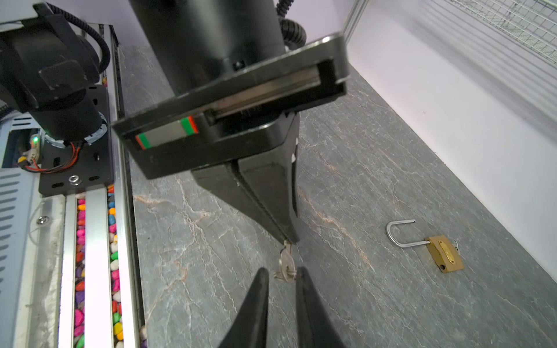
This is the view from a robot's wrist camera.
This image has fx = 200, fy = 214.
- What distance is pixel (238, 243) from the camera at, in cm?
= 27.6
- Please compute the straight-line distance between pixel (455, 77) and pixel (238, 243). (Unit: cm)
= 66.1
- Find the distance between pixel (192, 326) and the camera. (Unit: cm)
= 21.5
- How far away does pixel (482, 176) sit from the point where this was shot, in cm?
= 50.3
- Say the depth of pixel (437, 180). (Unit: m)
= 0.491
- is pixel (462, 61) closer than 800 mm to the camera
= Yes.
